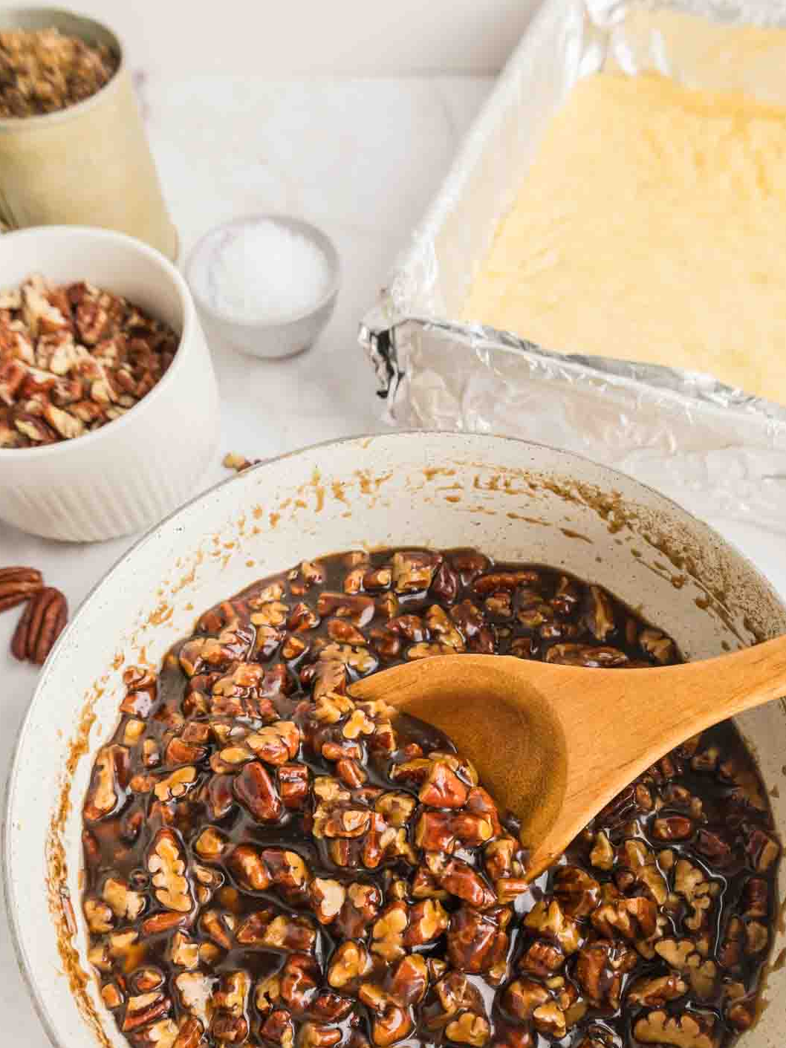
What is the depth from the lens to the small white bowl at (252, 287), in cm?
73.6
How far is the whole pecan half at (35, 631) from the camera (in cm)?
68.3
